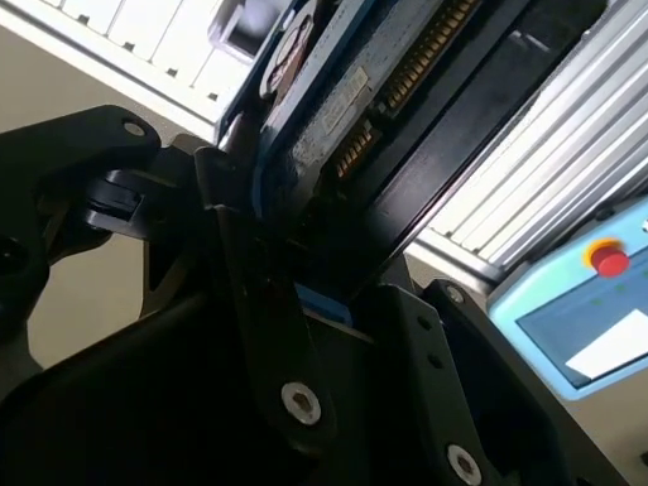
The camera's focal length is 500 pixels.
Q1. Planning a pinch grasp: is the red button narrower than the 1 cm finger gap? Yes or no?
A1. no

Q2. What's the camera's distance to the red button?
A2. roughly 45.4 cm

